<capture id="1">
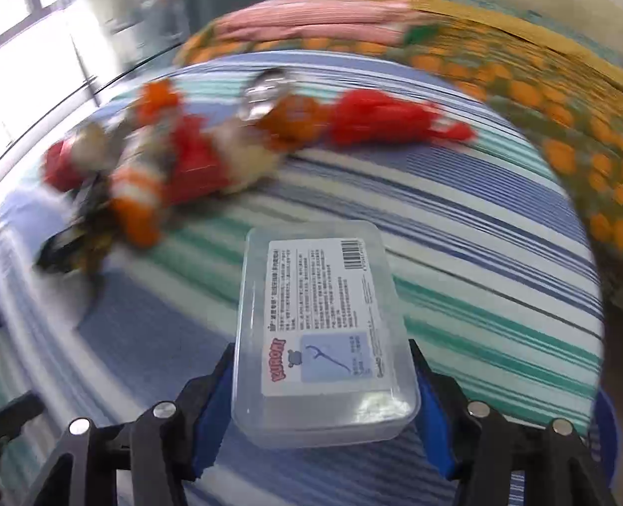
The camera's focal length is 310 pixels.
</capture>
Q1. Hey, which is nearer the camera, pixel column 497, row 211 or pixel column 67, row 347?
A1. Pixel column 67, row 347

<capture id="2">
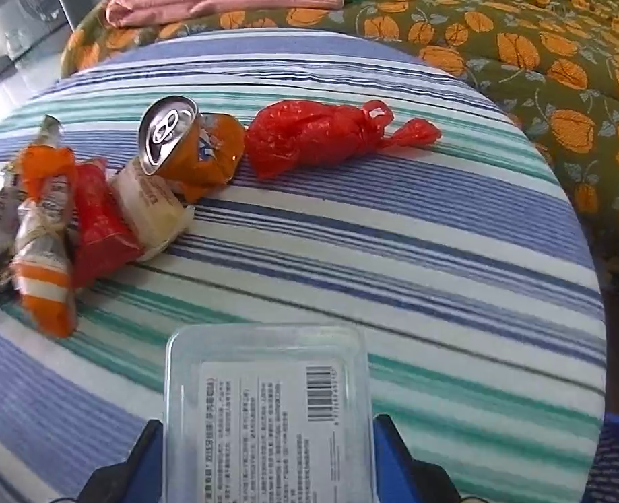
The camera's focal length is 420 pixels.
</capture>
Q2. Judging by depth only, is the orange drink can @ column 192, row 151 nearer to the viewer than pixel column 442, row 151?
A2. Yes

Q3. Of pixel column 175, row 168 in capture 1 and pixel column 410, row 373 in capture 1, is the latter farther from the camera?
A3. No

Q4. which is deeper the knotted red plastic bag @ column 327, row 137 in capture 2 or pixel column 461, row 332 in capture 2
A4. The knotted red plastic bag @ column 327, row 137 in capture 2

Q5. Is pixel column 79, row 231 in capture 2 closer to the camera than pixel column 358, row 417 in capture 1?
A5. No

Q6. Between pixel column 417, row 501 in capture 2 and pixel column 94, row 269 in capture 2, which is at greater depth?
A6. Pixel column 94, row 269 in capture 2

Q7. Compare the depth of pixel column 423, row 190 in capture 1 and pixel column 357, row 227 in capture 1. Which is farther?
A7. Pixel column 423, row 190 in capture 1

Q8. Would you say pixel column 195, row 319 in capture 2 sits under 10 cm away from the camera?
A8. No

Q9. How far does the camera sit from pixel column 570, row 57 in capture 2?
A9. 36.0 cm

